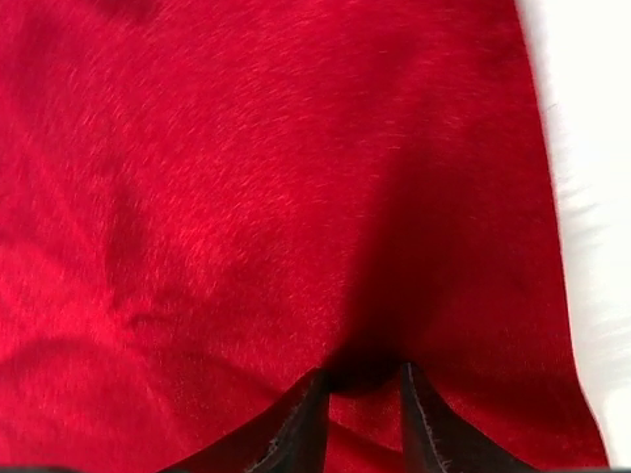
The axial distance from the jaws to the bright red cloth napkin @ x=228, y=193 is 30 millimetres.
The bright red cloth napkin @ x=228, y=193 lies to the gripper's left.
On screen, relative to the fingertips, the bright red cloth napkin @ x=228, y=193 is higher.
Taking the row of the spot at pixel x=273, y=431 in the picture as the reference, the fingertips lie above it.
